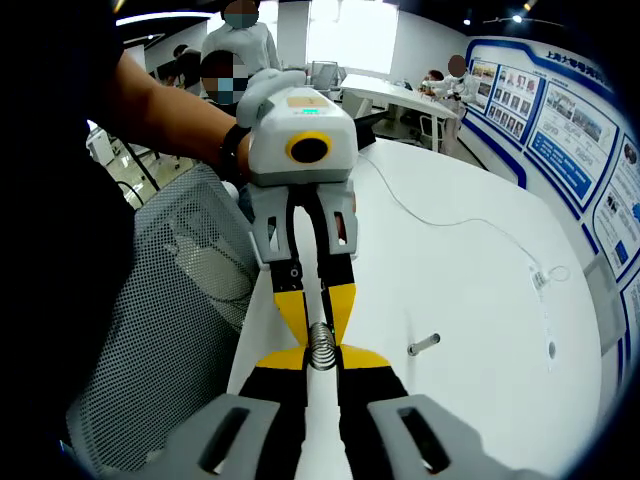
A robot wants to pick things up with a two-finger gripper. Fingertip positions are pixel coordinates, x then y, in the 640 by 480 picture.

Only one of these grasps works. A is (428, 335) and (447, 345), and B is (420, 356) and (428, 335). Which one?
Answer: B

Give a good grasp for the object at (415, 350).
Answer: [[405, 334], [439, 354]]

